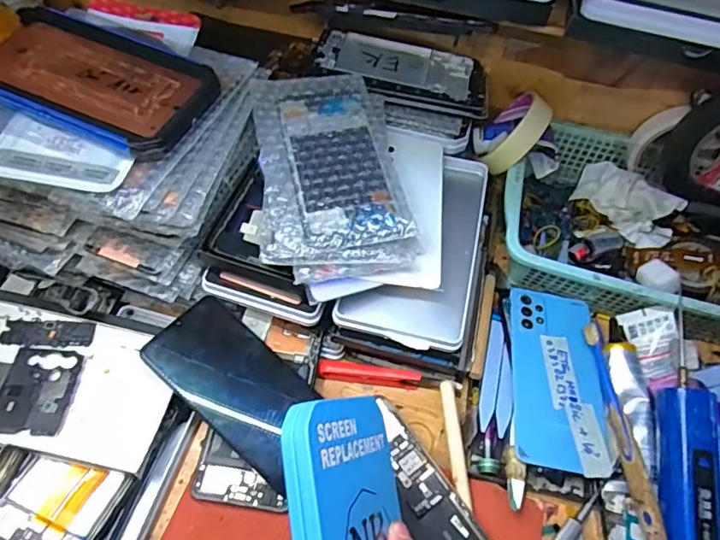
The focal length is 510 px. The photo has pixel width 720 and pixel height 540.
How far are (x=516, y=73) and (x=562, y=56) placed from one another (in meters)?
0.04

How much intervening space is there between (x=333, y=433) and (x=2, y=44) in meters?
0.37

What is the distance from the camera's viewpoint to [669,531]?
1.177 feet

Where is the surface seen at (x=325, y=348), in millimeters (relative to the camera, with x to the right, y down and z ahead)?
(-29, 66, 429)

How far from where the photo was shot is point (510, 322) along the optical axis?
441mm

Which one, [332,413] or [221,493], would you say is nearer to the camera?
[332,413]

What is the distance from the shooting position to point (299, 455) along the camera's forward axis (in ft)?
0.75

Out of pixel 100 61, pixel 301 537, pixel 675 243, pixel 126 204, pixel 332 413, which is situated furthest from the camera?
pixel 675 243

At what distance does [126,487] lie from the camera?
1.160 feet

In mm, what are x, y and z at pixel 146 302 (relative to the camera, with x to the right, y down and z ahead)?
(-181, 27, 432)

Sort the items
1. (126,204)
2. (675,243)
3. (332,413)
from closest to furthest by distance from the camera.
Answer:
(332,413), (126,204), (675,243)

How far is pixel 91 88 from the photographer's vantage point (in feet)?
1.21

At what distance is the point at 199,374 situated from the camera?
1.247ft

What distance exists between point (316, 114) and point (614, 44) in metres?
0.27

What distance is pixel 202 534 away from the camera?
13.99 inches

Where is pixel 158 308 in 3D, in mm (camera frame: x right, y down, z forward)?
(-171, 32, 434)

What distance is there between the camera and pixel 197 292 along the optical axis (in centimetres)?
41.6

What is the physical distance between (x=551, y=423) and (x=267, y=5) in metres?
0.46

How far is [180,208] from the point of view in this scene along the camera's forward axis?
1.177ft

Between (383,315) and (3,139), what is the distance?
296 mm

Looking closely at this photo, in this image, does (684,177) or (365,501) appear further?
(684,177)

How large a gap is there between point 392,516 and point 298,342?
172 millimetres

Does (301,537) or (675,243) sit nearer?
(301,537)
